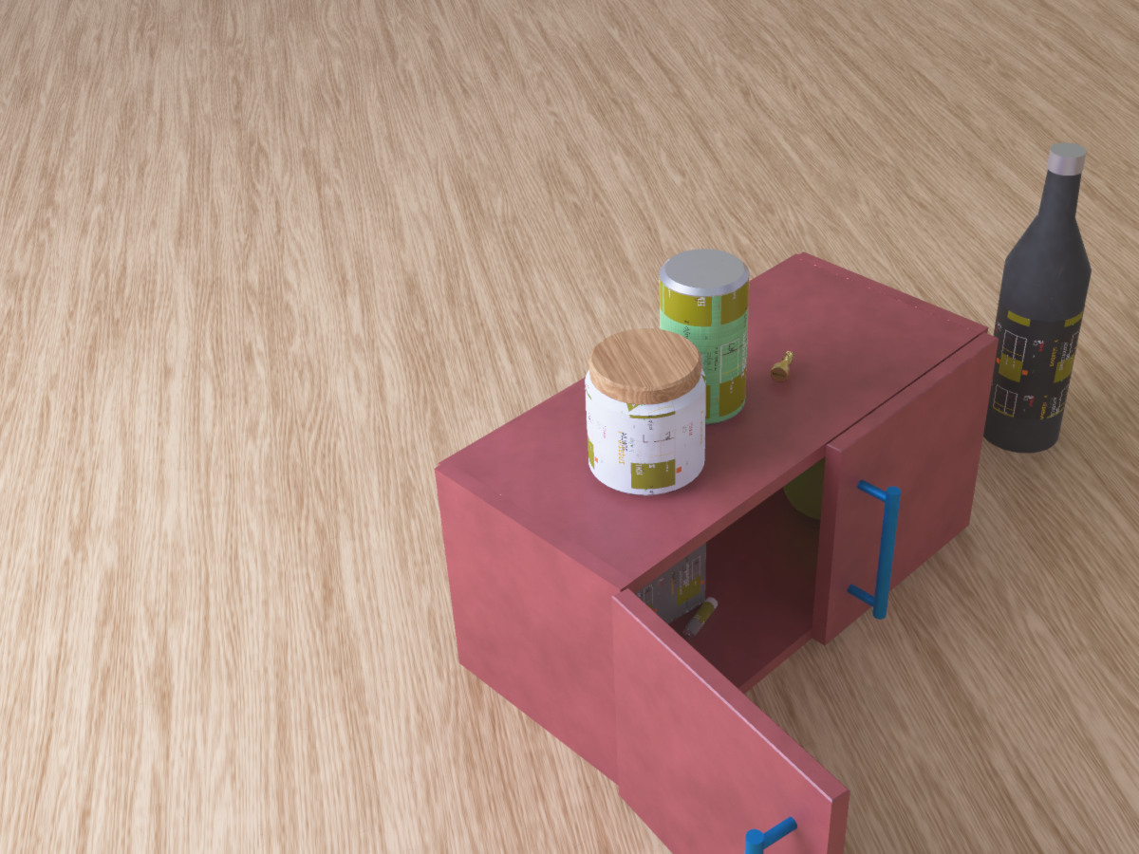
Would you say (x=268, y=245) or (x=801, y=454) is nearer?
(x=801, y=454)

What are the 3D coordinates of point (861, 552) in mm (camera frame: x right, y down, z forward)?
(237, 102, 1147)

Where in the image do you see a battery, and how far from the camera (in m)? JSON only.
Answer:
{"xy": [700, 618], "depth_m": 1.175}

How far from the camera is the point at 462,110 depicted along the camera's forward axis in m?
2.093

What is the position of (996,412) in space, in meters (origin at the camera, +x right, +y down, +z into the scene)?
(0.412, -0.014, 1.364)

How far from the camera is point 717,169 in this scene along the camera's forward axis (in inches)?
74.73

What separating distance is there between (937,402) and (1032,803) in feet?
1.030

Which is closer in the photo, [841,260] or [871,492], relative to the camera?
[871,492]

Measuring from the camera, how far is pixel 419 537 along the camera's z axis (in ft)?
4.297

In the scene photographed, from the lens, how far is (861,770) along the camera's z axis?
106.8 centimetres

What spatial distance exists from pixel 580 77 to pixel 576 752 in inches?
52.77

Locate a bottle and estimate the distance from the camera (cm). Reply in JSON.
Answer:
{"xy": [1040, 315], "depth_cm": 128.0}

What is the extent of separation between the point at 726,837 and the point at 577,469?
28.4 cm

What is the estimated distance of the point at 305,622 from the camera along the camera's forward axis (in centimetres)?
122.4

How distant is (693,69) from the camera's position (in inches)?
85.80

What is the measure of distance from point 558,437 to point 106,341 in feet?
2.468

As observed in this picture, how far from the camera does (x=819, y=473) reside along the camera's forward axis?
4.062 ft

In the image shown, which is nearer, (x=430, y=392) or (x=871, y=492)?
(x=871, y=492)

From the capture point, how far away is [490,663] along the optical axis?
113.4cm
